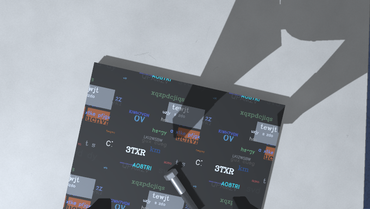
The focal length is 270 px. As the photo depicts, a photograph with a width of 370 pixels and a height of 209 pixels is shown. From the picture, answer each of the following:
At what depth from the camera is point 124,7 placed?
0.714ft

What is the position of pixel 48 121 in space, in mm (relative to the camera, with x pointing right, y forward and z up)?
(-108, 219, -14)

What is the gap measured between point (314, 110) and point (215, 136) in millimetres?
87

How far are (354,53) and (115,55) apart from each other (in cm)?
19.5

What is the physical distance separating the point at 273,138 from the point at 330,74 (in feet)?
0.239

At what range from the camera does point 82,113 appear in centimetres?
21.9

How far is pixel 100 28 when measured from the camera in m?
0.218

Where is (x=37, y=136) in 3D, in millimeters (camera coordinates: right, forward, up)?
(-118, 219, -25)

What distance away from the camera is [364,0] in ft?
0.736

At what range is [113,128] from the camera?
0.692 ft

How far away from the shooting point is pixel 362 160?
0.752 ft

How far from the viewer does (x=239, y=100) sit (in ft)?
0.701

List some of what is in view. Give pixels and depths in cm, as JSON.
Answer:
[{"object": "bolt", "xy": [180, 188], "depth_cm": 20.7}]

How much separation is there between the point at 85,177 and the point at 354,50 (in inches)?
9.39

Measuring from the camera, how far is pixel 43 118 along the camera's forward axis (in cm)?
21.8
